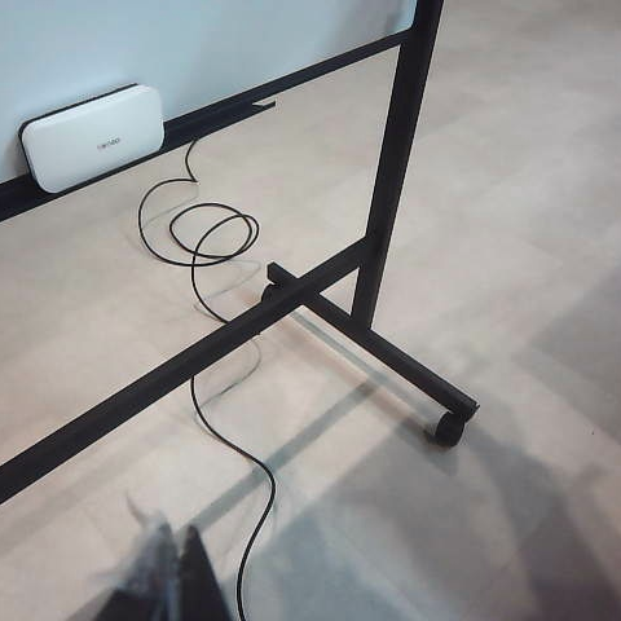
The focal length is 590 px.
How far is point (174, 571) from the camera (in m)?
0.95
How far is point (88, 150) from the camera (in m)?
0.50
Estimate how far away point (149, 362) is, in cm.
126.0
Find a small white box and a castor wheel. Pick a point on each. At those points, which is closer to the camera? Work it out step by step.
Small white box: at (75, 142), depth ≈ 49.2 cm
Castor wheel: at (449, 427), depth ≈ 106.6 cm
Compare the depths: 49.2 < 106.6
Closer: small white box
